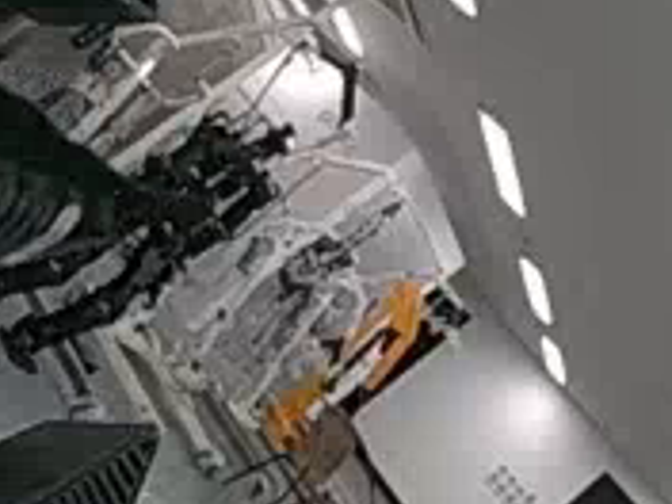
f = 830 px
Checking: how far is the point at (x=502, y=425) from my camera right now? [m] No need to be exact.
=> 8.25 m
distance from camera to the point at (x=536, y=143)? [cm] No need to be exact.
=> 517 cm
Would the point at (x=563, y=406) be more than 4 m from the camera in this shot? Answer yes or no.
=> yes
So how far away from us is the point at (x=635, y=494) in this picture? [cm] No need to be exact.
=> 802 cm
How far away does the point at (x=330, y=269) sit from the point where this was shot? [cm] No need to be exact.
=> 433 cm
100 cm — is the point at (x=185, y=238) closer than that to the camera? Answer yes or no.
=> no
